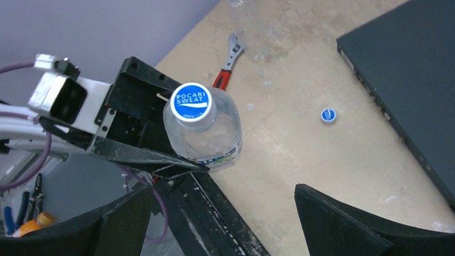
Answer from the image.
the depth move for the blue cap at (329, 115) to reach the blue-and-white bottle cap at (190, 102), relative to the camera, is closer
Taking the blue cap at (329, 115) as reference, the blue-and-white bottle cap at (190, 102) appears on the left side in the photo.
